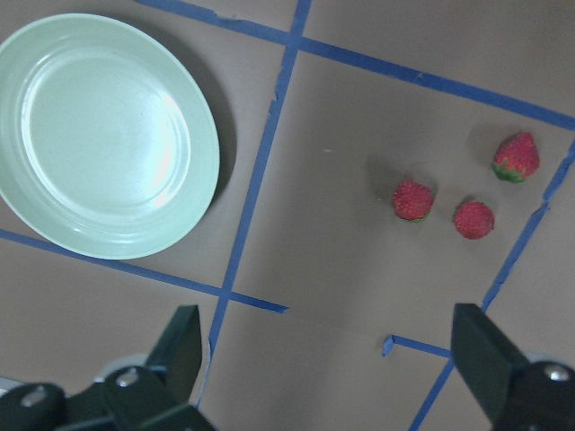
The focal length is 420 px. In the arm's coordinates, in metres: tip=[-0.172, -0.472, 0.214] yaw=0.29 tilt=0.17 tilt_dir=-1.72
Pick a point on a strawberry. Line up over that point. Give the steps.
Strawberry: pixel (516, 161)
Where the gripper would land: (331, 171)
Error right in the picture ≈ 0.138 m
Error up in the picture ≈ 0.014 m
Picture right, in the arm's axes = (cos(yaw), sin(yaw)) = (cos(0.29), sin(0.29)) = (0.958, 0.286)
Picture up, in the arm's axes = (-sin(yaw), cos(yaw)) = (-0.286, 0.958)
Move = error right · picture right + error up · picture up = 0.138 · (0.958, 0.286) + 0.014 · (-0.286, 0.958) = (0.128, 0.053) m
Goal = tip + move = (-0.172, -0.472) + (0.128, 0.053) = (-0.044, -0.419) m
Length of the move = √(0.128² + 0.053²) = 0.139 m
Lined up before the move (within 0.02 m)? 0.139 ≥ 0.02, so no
